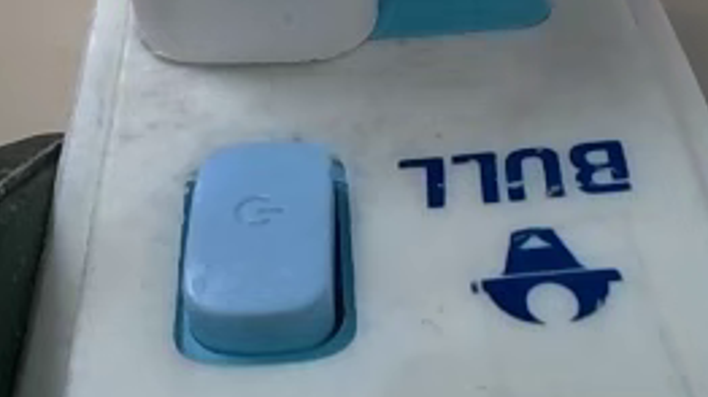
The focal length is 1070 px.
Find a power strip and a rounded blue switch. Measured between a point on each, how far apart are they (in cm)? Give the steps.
Power strip: pixel (531, 206), depth ~ 8.0 cm
Rounded blue switch: pixel (260, 247), depth ~ 7.5 cm
Offset in the image plane ~ 2.0 cm
Depth offset = 8.0 - 7.5 = 0.5 cm
Total distance = sqrt(offset in the image plane**2 + depth offset**2) = sqrt(2.0**2 + 0.5**2) = 2.1 cm
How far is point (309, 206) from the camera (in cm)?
7.8
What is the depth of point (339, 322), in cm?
7.4
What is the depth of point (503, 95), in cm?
8.8
